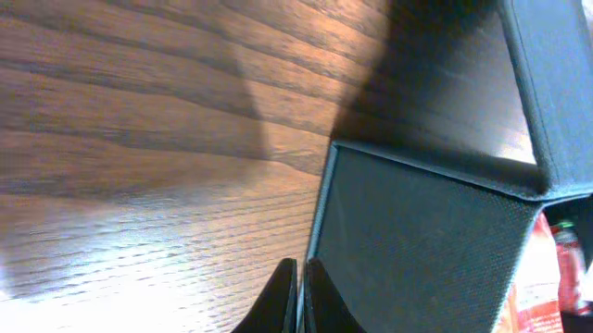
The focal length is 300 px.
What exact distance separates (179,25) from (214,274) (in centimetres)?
9.1

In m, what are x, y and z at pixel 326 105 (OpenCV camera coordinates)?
(0.012, -0.027, 0.131)

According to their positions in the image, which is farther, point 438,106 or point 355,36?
point 438,106

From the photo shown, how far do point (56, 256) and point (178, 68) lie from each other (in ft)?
0.214

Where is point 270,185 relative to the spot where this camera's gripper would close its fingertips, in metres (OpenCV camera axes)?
(-0.011, -0.026, 0.029)

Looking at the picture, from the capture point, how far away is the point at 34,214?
8.0 cm

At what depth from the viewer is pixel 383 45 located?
14.1 cm

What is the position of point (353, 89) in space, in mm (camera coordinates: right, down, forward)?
(25, -36, 137)

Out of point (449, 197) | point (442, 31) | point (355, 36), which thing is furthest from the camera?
point (442, 31)

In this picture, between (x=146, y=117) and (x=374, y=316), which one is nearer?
(x=146, y=117)

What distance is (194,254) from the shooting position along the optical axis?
0.369 ft

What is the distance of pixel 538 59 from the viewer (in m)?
0.095

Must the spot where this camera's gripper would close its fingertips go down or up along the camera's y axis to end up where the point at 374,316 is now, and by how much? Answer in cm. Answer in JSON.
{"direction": "down", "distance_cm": 3.1}

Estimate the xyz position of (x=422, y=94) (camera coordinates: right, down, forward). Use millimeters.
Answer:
(70, -42, 171)

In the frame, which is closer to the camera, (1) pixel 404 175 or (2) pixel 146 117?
(2) pixel 146 117

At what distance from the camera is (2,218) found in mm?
76

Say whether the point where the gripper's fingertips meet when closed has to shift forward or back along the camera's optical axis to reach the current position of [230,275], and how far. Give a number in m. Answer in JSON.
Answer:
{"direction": "forward", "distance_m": 0.030}

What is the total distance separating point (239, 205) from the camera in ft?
0.388

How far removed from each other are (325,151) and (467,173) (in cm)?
5.9

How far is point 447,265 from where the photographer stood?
0.103m

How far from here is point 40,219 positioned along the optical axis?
8.1cm

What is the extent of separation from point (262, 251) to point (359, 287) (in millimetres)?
47

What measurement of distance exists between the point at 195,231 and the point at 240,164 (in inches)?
1.17

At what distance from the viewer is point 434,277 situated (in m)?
0.106

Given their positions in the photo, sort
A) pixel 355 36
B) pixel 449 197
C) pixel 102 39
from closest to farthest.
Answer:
pixel 102 39 → pixel 449 197 → pixel 355 36

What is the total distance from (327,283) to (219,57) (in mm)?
76

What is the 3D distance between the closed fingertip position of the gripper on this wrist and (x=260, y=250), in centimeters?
3.9
